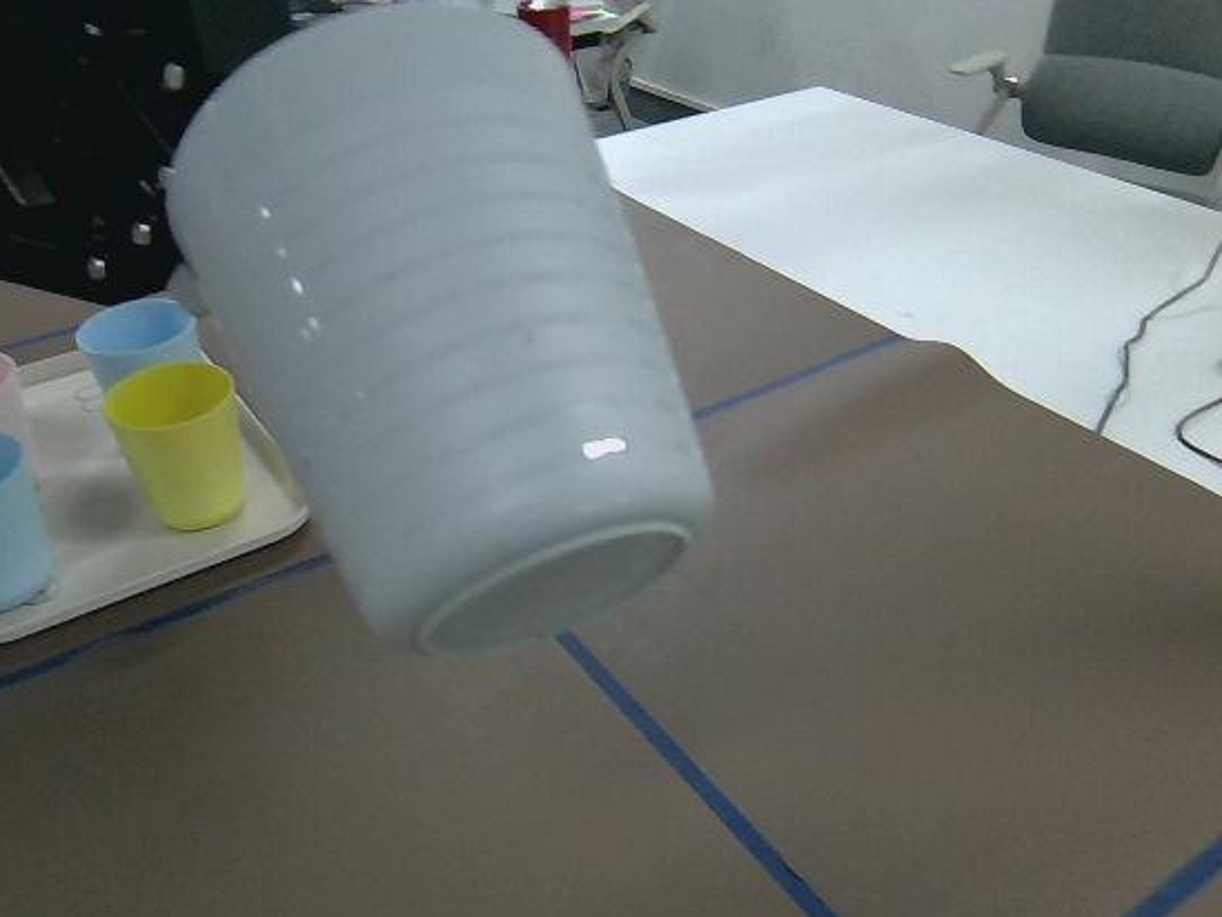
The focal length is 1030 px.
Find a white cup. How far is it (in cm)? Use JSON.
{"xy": [408, 245], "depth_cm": 17.2}
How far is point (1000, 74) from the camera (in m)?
2.23
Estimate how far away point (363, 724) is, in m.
0.52
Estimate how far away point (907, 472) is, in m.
0.66
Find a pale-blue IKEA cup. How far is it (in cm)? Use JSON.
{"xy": [145, 332], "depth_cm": 70.8}
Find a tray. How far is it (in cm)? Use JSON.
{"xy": [116, 550], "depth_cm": 63.1}
